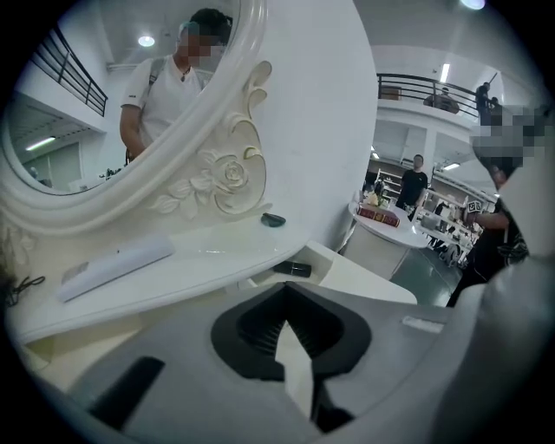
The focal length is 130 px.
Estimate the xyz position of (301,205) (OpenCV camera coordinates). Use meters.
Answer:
(0.078, -0.051, 0.497)

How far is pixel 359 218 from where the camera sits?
0.715 meters

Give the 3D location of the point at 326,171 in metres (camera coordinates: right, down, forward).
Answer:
(0.206, -0.217, 0.556)

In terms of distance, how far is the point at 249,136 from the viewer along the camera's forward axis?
0.215 meters

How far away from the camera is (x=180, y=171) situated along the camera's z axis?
0.159 metres

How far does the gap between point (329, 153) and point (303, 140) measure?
20.5 cm

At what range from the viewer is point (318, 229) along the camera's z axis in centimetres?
71.5

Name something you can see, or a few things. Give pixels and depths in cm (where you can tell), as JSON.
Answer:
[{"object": "carved mirror", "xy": [232, 169]}, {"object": "long white bar", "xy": [117, 263]}, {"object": "open drawer", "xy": [352, 274], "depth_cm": 28.7}, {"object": "black tube", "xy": [293, 268], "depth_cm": 24.3}]

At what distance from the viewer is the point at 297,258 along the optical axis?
0.264 m

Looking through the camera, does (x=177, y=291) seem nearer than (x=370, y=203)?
Yes

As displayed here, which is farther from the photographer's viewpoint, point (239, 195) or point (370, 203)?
point (370, 203)

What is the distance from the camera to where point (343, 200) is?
0.889 metres

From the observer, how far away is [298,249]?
0.736 feet

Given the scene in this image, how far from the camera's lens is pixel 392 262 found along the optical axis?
62.5cm

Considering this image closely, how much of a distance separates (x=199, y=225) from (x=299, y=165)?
0.340 m

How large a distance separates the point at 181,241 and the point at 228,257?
8.7 cm

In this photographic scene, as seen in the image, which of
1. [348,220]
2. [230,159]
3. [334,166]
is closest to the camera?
[230,159]

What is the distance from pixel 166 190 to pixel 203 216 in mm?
74
